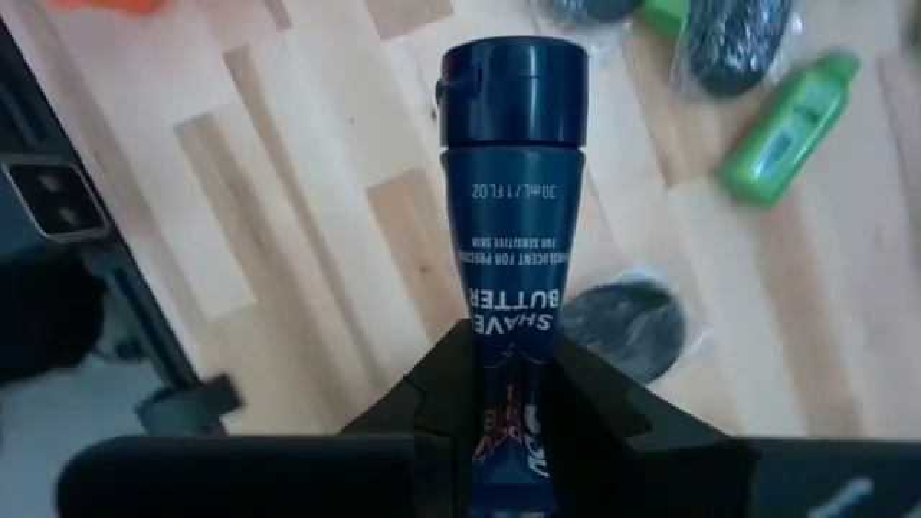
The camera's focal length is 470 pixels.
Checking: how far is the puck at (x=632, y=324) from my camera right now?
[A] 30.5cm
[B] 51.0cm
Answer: A
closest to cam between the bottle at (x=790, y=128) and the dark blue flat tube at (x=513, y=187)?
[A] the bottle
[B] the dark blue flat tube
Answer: B
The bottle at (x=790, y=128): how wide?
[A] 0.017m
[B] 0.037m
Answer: B
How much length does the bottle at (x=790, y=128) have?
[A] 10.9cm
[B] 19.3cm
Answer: A
